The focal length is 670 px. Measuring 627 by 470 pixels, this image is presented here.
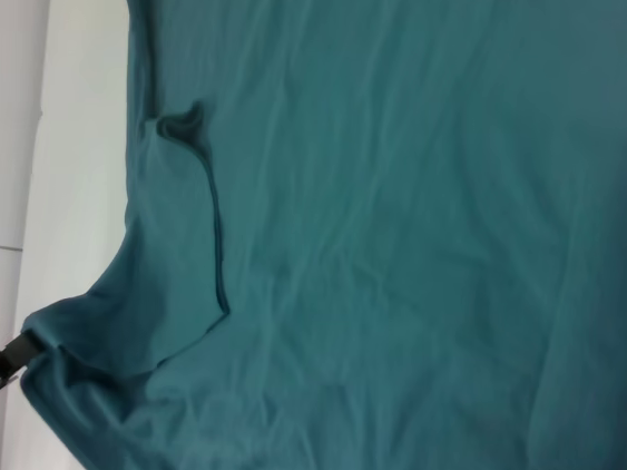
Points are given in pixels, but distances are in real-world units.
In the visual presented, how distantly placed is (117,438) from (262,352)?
0.151 meters

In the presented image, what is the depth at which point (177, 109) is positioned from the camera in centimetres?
49.1

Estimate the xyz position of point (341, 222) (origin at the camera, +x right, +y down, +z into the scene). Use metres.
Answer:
(0.013, -0.006, 0.307)

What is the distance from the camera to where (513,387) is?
0.218 meters

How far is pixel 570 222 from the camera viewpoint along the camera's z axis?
210 mm

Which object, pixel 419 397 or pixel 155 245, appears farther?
pixel 155 245

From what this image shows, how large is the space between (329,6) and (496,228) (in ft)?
0.550

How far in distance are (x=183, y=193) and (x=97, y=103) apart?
0.283 meters

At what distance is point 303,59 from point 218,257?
126mm

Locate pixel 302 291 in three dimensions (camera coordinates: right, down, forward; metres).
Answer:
(-0.005, 0.027, 0.324)

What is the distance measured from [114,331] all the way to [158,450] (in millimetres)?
110

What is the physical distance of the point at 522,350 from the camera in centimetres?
21.8

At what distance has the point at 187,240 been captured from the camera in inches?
17.33

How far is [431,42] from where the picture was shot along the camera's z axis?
10.87 inches

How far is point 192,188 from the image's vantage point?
44.4cm

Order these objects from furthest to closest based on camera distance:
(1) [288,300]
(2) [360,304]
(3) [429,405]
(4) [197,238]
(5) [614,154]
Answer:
(4) [197,238]
(1) [288,300]
(2) [360,304]
(3) [429,405]
(5) [614,154]

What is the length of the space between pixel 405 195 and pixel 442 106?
3.8cm

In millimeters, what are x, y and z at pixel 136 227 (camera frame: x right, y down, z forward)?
(-135, -6, 519)

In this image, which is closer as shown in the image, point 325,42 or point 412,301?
point 412,301

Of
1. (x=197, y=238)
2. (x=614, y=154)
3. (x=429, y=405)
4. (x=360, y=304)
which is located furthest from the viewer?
(x=197, y=238)

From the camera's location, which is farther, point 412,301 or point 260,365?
point 260,365

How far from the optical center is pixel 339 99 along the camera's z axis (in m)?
0.324

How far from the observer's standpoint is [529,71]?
0.766ft
